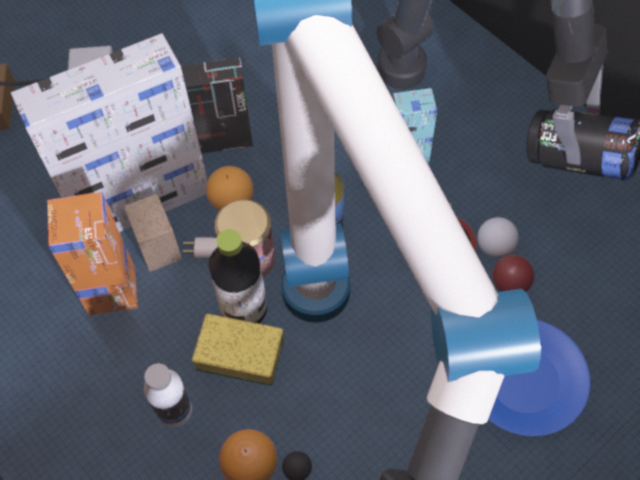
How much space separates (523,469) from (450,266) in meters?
0.497

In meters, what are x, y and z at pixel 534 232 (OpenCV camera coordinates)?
(0.309, -0.011, 1.337)

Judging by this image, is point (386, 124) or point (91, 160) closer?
point (386, 124)

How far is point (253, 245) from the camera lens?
1.215 m

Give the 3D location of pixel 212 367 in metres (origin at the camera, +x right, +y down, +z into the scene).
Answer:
(-0.141, 0.168, 1.220)

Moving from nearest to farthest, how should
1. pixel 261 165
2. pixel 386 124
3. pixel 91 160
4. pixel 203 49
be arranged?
pixel 386 124 < pixel 91 160 < pixel 261 165 < pixel 203 49

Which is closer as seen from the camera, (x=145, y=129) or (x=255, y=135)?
(x=145, y=129)

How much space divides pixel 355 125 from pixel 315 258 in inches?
15.42

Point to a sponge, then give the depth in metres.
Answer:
[238, 349], 1.220 metres

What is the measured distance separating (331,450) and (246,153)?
0.476 m

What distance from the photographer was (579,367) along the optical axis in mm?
1219

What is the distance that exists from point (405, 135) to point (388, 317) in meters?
0.531

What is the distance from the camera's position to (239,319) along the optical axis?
1243 mm

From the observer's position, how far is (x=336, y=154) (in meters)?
1.408

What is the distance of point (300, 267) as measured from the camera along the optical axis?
116.4 cm

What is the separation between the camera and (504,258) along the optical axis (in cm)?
126.6

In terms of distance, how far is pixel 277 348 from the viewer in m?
1.221

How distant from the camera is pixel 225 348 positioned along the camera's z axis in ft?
4.007
